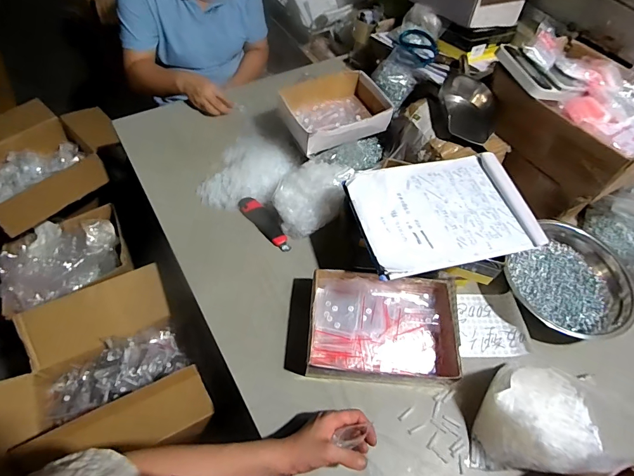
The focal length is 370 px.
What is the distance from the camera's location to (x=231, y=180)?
2.697ft

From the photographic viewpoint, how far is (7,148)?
3.687 feet

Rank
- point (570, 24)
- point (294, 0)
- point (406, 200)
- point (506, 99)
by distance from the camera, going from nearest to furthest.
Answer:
point (406, 200)
point (506, 99)
point (570, 24)
point (294, 0)

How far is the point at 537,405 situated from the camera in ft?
1.85

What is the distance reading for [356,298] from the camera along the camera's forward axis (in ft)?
2.21

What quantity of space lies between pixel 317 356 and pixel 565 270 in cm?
55.6

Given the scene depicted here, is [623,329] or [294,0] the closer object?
[623,329]

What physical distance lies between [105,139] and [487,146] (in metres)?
1.15

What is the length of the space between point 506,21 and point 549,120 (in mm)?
349

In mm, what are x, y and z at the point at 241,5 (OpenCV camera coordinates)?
(-230, -705, 1116)

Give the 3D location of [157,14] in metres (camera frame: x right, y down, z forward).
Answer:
(-0.436, -0.609, 1.006)

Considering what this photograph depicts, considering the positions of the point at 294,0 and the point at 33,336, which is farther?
the point at 294,0

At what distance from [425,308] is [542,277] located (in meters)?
0.27

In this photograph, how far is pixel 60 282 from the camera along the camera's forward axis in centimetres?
94.5

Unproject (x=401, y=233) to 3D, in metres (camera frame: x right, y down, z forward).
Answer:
(0.142, -0.008, 0.621)

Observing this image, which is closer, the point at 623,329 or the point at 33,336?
the point at 623,329

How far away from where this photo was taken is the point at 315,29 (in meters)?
1.23

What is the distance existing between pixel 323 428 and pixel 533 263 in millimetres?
548

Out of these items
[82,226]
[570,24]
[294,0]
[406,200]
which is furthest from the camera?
[294,0]

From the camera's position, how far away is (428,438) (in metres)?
0.59

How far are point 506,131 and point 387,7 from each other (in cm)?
61.0

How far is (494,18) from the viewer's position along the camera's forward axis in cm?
86.4

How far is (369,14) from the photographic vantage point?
108.2 centimetres
